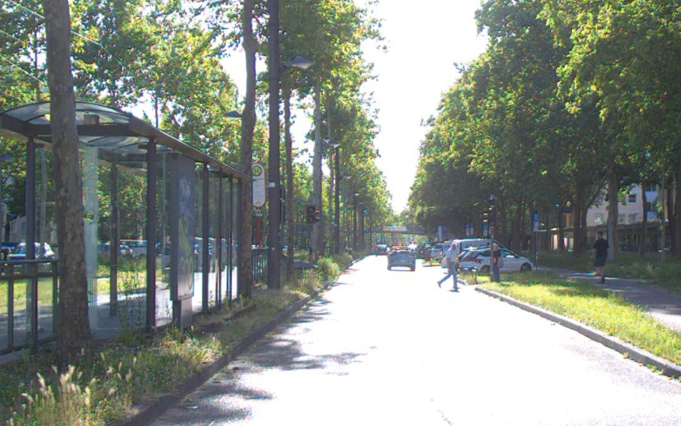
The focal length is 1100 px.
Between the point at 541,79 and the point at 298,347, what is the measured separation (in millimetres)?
45827

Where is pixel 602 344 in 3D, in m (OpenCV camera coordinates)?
(4.11, 1.96, 16.90)

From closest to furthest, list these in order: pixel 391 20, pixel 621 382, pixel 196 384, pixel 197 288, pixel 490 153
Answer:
pixel 196 384
pixel 621 382
pixel 197 288
pixel 391 20
pixel 490 153

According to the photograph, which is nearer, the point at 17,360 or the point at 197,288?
the point at 17,360

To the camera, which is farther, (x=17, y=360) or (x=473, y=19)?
(x=473, y=19)

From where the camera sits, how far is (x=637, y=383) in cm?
1237

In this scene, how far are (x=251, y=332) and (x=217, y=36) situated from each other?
60.3ft

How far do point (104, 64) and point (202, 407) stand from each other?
166ft

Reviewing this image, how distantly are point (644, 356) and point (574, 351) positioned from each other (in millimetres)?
1439

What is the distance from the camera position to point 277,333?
18.7 metres

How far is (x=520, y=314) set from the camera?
24454 mm

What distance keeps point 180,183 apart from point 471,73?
169 feet

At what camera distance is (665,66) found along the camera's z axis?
30.7 meters

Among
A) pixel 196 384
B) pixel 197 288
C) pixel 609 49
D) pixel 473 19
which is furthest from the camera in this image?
pixel 473 19

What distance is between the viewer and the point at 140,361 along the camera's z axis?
10849mm

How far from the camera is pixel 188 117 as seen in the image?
74.7 m

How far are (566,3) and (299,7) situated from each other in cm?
939

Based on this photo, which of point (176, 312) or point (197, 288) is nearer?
point (176, 312)

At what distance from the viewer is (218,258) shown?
18.7 metres

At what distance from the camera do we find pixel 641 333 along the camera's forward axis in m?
15.9

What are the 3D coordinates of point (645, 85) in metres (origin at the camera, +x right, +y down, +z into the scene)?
(8.68, -3.48, 30.76)

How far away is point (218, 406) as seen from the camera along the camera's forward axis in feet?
33.7

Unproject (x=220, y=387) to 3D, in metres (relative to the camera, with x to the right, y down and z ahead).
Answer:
(-1.26, 1.76, 11.65)
